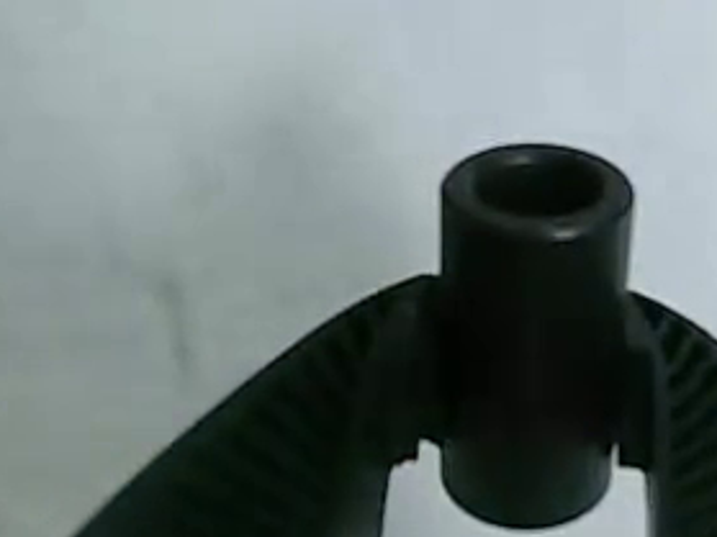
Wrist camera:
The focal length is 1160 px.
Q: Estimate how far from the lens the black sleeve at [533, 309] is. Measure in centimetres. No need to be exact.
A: Roughly 12 cm.
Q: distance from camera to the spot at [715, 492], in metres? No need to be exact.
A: Looks like 0.10 m.
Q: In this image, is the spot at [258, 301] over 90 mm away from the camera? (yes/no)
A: Yes.
